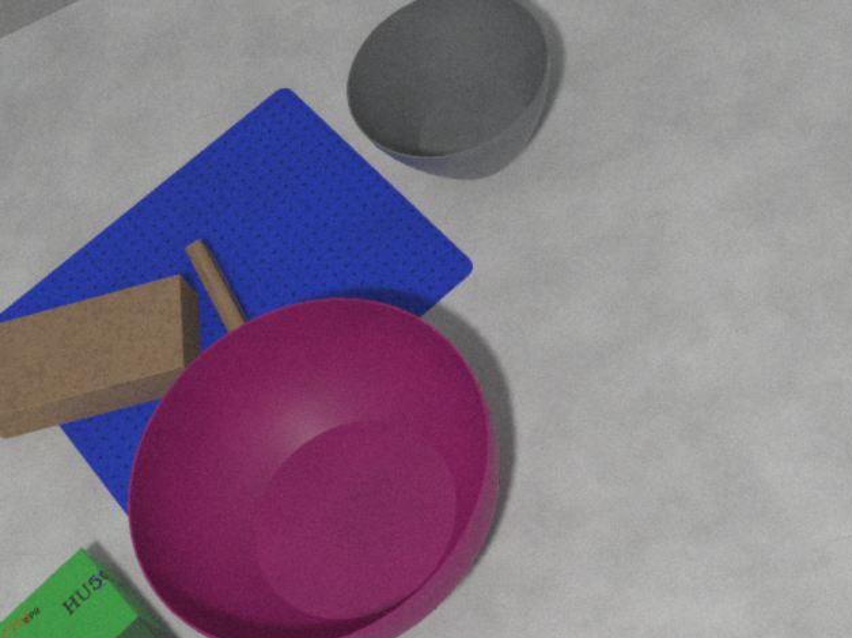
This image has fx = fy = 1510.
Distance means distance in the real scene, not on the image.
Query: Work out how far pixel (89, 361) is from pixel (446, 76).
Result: approx. 0.32 metres
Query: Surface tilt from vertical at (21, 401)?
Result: approx. 89 deg
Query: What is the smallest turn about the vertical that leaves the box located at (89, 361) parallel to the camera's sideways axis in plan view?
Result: approx. 7 deg
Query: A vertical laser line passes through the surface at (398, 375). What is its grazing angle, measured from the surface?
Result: approx. 41 deg
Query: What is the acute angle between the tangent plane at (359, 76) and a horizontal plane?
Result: approx. 77 deg
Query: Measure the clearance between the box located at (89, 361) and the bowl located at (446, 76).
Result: approx. 0.16 metres
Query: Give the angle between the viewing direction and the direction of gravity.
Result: approx. 34 deg
